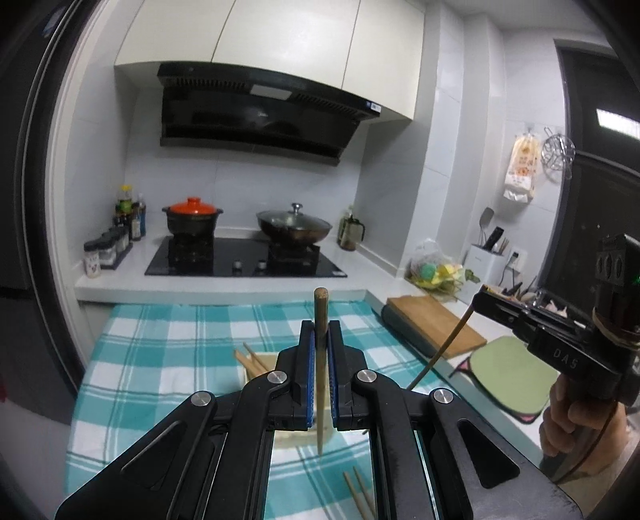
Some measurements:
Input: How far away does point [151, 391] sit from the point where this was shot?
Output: 35.7 centimetres
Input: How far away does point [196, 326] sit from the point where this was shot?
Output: 58.5 centimetres
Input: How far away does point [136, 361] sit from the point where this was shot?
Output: 40.8 centimetres
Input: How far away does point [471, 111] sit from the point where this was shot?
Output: 79.5 centimetres
